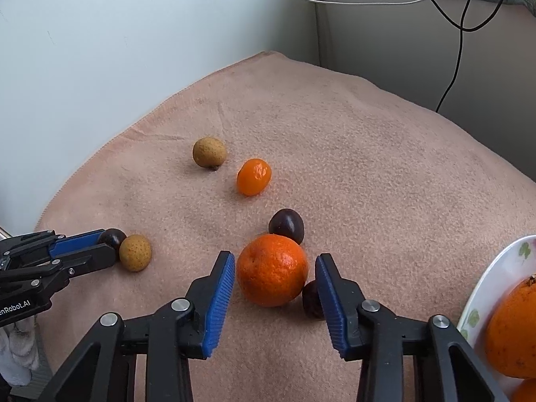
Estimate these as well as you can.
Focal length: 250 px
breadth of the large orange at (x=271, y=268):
0.038 m
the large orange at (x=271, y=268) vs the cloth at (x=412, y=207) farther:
the cloth
